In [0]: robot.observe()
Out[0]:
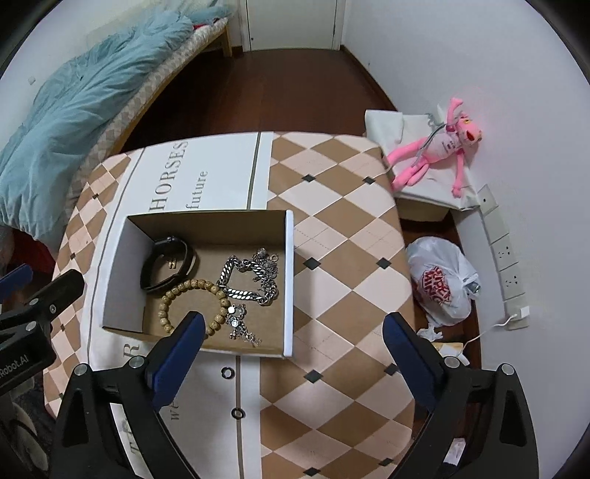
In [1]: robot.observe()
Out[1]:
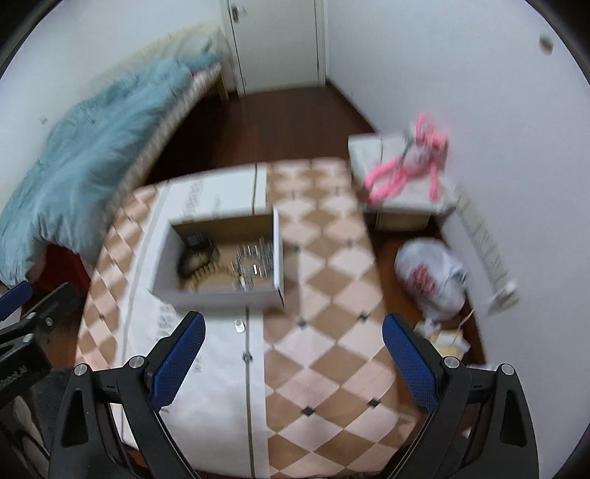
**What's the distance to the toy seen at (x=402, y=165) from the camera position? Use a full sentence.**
By my estimate, the toy seen at (x=402, y=165) is 74.7 cm from the camera.

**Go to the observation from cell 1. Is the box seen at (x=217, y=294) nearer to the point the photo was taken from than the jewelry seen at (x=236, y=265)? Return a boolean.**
True

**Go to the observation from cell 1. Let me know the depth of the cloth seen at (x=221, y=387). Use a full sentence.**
Along the camera's viewing axis, the cloth seen at (x=221, y=387) is 25.4 cm out.

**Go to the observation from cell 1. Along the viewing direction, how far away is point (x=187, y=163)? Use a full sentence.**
Point (x=187, y=163) lies at roughly 129.2 cm from the camera.

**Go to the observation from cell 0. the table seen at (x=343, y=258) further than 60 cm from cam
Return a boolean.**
False

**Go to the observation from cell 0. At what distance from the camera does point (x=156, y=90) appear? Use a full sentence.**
Seen from the camera, point (x=156, y=90) lies at a depth of 55.3 cm.

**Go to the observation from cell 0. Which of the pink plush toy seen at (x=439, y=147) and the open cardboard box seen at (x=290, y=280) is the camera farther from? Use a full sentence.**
In terms of distance to the camera, between the pink plush toy seen at (x=439, y=147) and the open cardboard box seen at (x=290, y=280) the larger belongs to the pink plush toy.

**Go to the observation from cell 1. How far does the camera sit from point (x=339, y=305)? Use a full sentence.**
The camera sees point (x=339, y=305) at a depth of 30.6 cm.

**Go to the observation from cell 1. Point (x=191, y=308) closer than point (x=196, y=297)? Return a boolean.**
False

